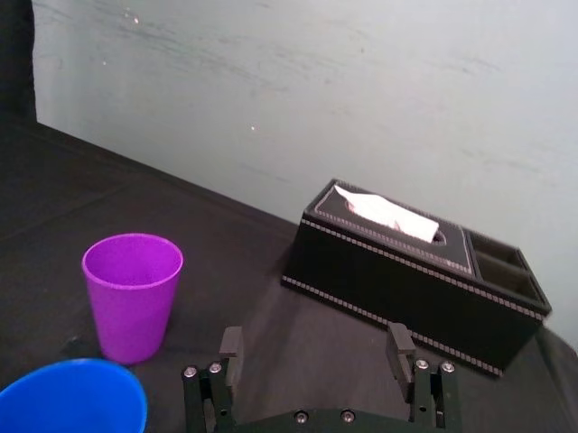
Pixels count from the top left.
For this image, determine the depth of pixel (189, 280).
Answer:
About 14.3 in.
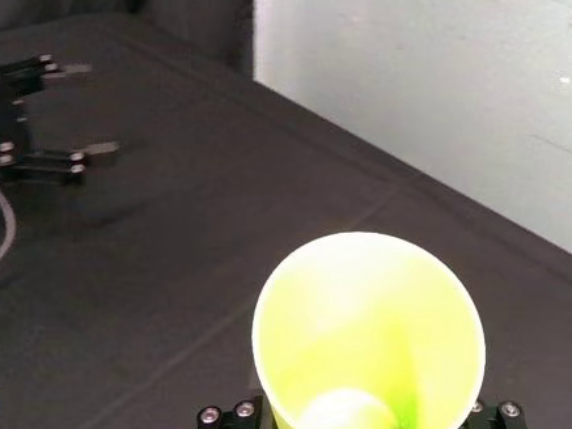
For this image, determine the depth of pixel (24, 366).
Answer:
About 14.0 in.
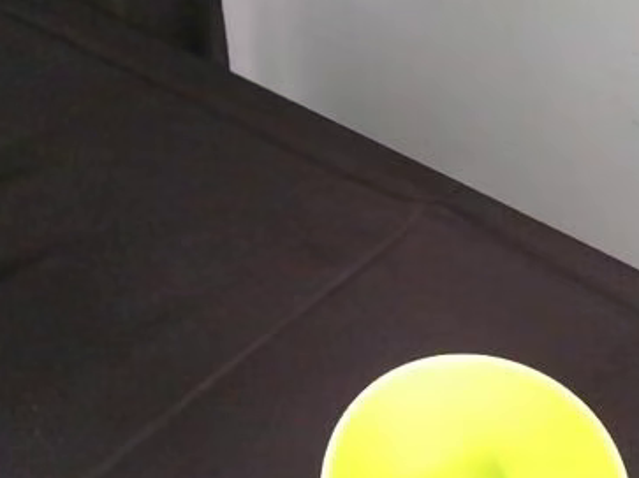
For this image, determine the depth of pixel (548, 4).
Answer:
About 26.4 in.
